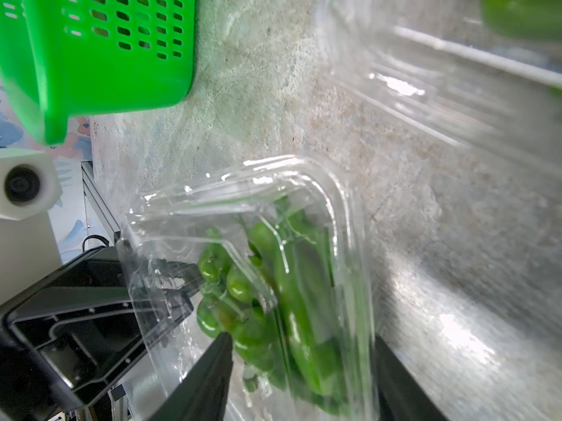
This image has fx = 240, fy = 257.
**Left or right: where is the bright green basket at (87, 57) relative to the jaws?**
Left, no doubt.

**Give the along-axis distance from the fingertip plane to the bright green basket at (87, 57).**
Still 9.0 cm.

**How far do you have to raise or lower the gripper, in its own frame, to point straight at the bright green basket at (87, 57)?**
10.0 cm up relative to the gripper axis.

